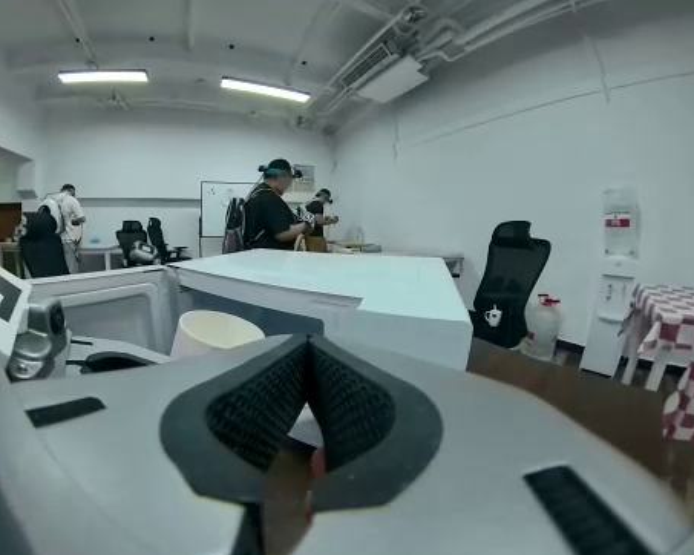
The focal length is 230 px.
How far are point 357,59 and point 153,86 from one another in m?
3.069

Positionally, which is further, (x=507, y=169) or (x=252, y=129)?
(x=252, y=129)

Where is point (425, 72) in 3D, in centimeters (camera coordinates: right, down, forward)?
(102.0, -230.5, 202.7)

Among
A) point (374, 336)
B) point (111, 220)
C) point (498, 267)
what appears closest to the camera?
point (374, 336)

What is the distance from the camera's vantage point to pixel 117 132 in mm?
2076

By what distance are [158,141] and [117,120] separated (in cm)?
83.9

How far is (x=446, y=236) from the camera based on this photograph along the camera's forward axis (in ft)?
8.619

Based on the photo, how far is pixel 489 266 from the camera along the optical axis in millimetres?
1610

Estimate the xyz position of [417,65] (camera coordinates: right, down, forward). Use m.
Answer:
(0.871, -2.233, 1.854)

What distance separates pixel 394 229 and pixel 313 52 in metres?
2.734

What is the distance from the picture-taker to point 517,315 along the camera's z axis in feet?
4.236

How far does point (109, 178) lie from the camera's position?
2.249m

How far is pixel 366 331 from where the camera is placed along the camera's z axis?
8.12 inches

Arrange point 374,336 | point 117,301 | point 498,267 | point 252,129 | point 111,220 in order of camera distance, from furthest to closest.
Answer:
point 252,129
point 111,220
point 498,267
point 117,301
point 374,336

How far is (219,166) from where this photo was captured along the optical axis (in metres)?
3.204

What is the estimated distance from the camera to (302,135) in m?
3.852

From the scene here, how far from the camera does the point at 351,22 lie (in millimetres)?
1656

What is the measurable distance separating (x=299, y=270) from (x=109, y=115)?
4592 mm

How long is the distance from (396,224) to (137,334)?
324.6 cm

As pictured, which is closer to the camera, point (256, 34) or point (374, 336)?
point (374, 336)

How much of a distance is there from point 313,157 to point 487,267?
12.341 ft

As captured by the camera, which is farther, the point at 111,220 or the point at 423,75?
the point at 111,220

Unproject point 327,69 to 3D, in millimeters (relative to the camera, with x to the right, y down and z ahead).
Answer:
(-201, -3034, 2564)
